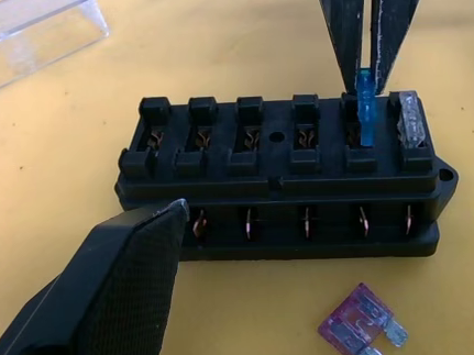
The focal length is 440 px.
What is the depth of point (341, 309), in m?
0.120
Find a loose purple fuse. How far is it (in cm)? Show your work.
Position in the image: (361, 326)
Opposite edges: (342, 354), (388, 308)
Apparent span = √((388 − 342)² + (354 − 308)²) = 65 px
Physical span ≈ 1.8 cm
Depth = focal length × physical span / apparent span = 440 × 1.8 / 65 = 12.2 cm
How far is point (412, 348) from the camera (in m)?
0.113
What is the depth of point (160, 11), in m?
0.239
